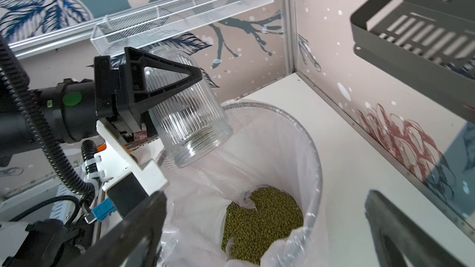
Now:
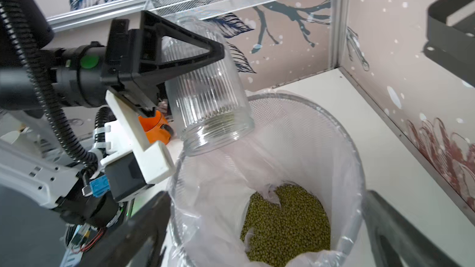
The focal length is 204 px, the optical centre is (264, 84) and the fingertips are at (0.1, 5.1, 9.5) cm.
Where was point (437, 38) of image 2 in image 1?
[360, 40]
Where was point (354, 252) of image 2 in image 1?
[317, 224]
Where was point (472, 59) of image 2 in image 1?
[385, 54]
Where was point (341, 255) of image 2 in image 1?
[307, 229]
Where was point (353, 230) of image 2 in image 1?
[315, 206]
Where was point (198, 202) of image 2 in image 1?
[174, 219]
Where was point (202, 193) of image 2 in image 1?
[177, 210]
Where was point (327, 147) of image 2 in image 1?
[290, 144]
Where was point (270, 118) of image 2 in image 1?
[236, 127]
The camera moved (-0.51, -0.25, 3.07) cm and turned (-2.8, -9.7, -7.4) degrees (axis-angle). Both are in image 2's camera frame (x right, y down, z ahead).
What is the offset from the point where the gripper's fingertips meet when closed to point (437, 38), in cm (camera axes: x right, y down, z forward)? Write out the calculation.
In image 1: (360, 40)
Lens distortion: small
Corrected for the turn = (360, 40) rotated by (2.8, 9.7, 7.4) degrees = (414, 41)
Parallax in x = 414 - 437 = -23 px
Pixels from centre = 414 - 264 = 150 px
Depth = (focal length · move right - pixels from centre · move ahead) / parallax = (204 · (-0.51) - 150 · 3.07) / (-23) = (-104.04 - 460.5) / (-23) = -564.54 / (-23) = 24.5 cm
Right of the camera ≈ 20.8 cm
Down from the camera ≈ -5.2 cm
From the fingertips = (right, down, depth) - fingertips = (20.8, -5.2, 24.5) - (0.1, 5.1, 9.5) = (20.7, -10.3, 15.0) cm
Between the fingers? no
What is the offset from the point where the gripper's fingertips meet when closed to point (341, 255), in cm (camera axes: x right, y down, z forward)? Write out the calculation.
In image 1: (307, 229)
Lens distortion: small
Corrected for the turn = (307, 229) rotated by (2.8, 9.7, 7.4) degrees = (323, 227)
Parallax in y = 227 - 255 = -28 px
Pixels from centre = 227 - 84 = 143 px
Depth = (focal length · move down - pixels from centre · move ahead) / parallax = (204 · (-0.25) - 143 · 3.07) / (-28) = (-51 - 439.01) / (-28) = -490.01 / (-28) = 17.5 cm
Right of the camera ≈ 6.6 cm
Down from the camera ≈ 13.7 cm
From the fingertips = (right, down, depth) - fingertips = (6.6, 13.7, 17.5) - (0.1, 5.1, 9.5) = (6.5, 8.6, 8.0) cm
Between the fingers? no
